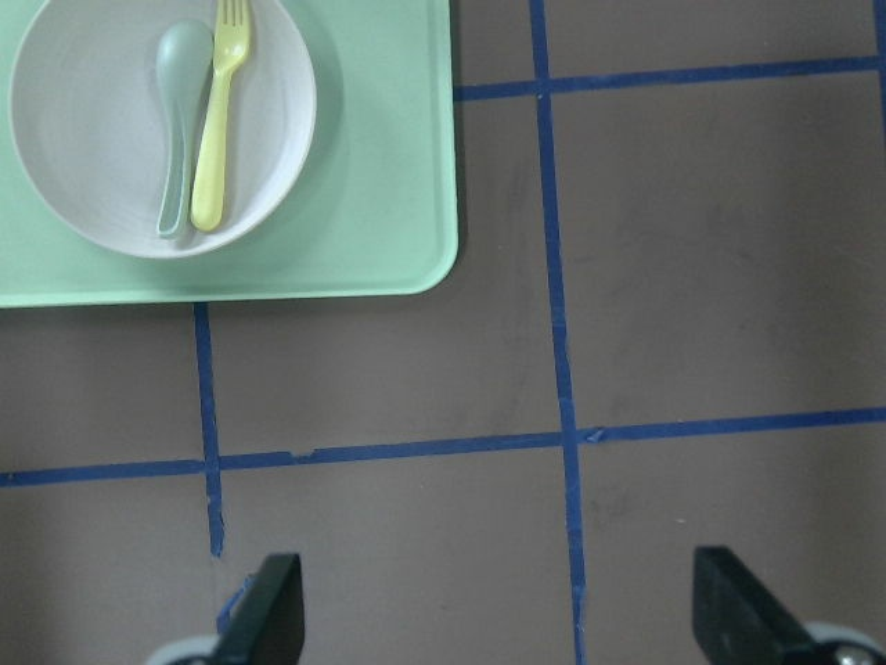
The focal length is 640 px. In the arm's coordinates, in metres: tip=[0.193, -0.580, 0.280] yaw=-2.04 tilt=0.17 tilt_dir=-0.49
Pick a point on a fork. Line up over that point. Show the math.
Fork: pixel (208, 211)
Going straight down, the gripper lands at: (467, 444)
Gap right in the picture ~ -0.168 m
Gap up in the picture ~ 0.158 m
Picture right, in the arm's axes = (cos(yaw), sin(yaw)) = (cos(-2.04), sin(-2.04)) = (-0.452, -0.892)
Picture up, in the arm's axes = (-sin(yaw), cos(yaw)) = (0.892, -0.452)
Move = gap right * picture right + gap up * picture up = -0.168 * (-0.452, -0.892) + 0.158 * (0.892, -0.452) = (0.217, 0.078) m
Goal = tip + move = (0.193, -0.580) + (0.217, 0.078) = (0.410, -0.502) m
Distance to move = sqrt(0.217**2 + 0.078**2) = 0.231 m
Lined up before the move (within 0.02 m)? 0.231 >= 0.02, so no
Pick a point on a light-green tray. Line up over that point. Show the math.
Light-green tray: pixel (364, 225)
Going straight down, the gripper lands at: (467, 444)
Gap right in the picture ~ -0.067 m
Gap up in the picture ~ 0.151 m
Picture right, in the arm's axes = (cos(yaw), sin(yaw)) = (cos(-2.04), sin(-2.04)) = (-0.452, -0.892)
Picture up, in the arm's axes = (-sin(yaw), cos(yaw)) = (0.892, -0.452)
Move = gap right * picture right + gap up * picture up = -0.067 * (-0.452, -0.892) + 0.151 * (0.892, -0.452) = (0.165, -0.008) m
Goal = tip + move = (0.193, -0.580) + (0.165, -0.008) = (0.358, -0.588) m
Distance to move = sqrt(0.165**2 + (-0.008)**2) = 0.165 m
Lined up before the move (within 0.02 m)? 0.165 >= 0.02, so no
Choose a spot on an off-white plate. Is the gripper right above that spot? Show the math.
Off-white plate: pixel (85, 96)
Going straight down, the gripper lands at: (467, 444)
Gap right in the picture ~ -0.256 m
Gap up in the picture ~ 0.242 m
Picture right, in the arm's axes = (cos(yaw), sin(yaw)) = (cos(-2.04), sin(-2.04)) = (-0.452, -0.892)
Picture up, in the arm's axes = (-sin(yaw), cos(yaw)) = (0.892, -0.452)
Move = gap right * picture right + gap up * picture up = -0.256 * (-0.452, -0.892) + 0.242 * (0.892, -0.452) = (0.332, 0.119) m
Goal = tip + move = (0.193, -0.580) + (0.332, 0.119) = (0.525, -0.461) m
Distance to move = sqrt(0.332**2 + 0.119**2) = 0.353 m
Lined up (within 0.02 m)? 0.353 >= 0.02, so no
